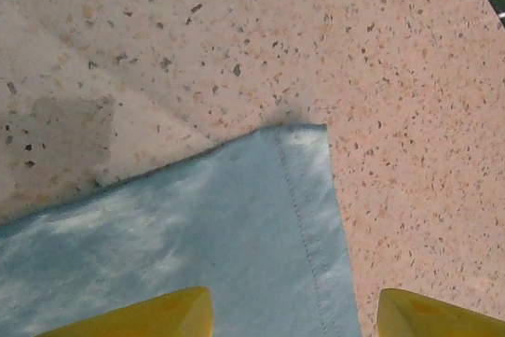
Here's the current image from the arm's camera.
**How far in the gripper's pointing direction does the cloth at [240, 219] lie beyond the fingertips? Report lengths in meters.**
0.057 m.

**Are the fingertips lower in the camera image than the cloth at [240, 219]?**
Yes.

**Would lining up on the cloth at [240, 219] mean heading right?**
No.

